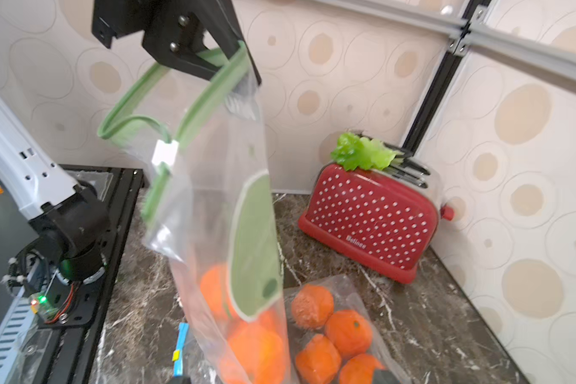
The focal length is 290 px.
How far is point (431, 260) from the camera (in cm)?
69.9
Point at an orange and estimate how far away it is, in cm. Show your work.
Location: (317, 361)
Edges: (303, 378), (334, 346)
Size in pixels = sqrt((334 - 303)**2 + (378 - 346)**2) = 45 px
Actual size ~ 6.1 cm
Distance from the camera = focal length * actual size / size in pixels = 290 * 6.1 / 45 = 39.3 cm
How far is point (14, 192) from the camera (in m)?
0.37
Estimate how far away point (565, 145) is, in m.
0.49
